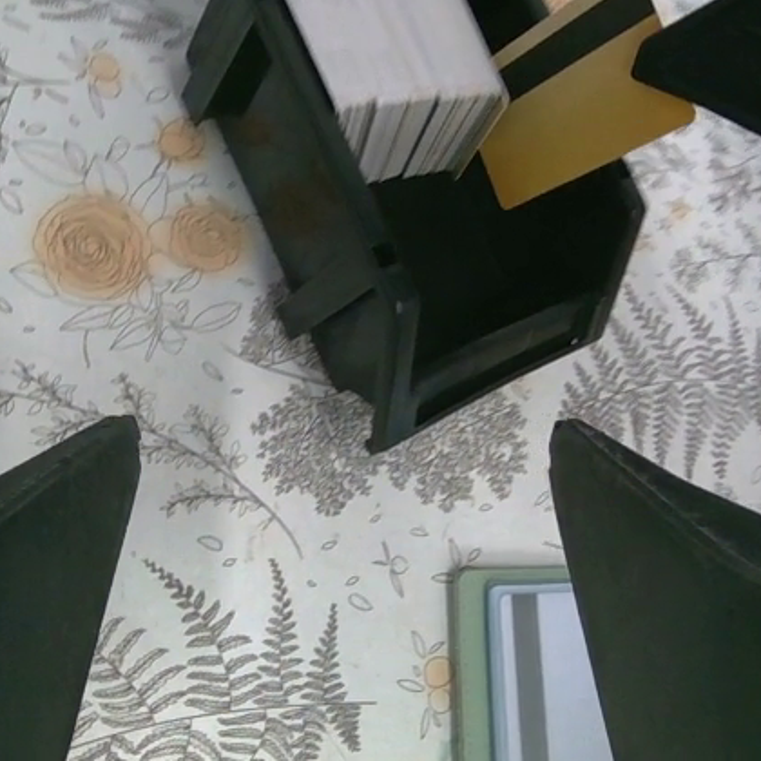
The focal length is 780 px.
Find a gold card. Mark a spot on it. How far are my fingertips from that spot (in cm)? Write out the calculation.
Where the fingertips would meet: at (345, 432), depth ≈ 14.9 cm
Gold card: at (586, 113), depth ≈ 26.0 cm
Ahead = object depth - fingertip depth = 26.0 - 14.9 = 11.1 cm
Right of the fingertips ≈ 7.9 cm
Down from the fingertips ≈ -9.3 cm
Straight-line distance = √(ahead² + right² + down²) = √(11.1² + 7.9² + (-9.3)²) = 16.5 cm
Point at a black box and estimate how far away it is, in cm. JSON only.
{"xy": [452, 288], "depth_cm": 33.2}
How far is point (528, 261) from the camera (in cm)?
33.0
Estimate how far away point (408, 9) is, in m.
0.254
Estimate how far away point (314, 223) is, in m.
0.263
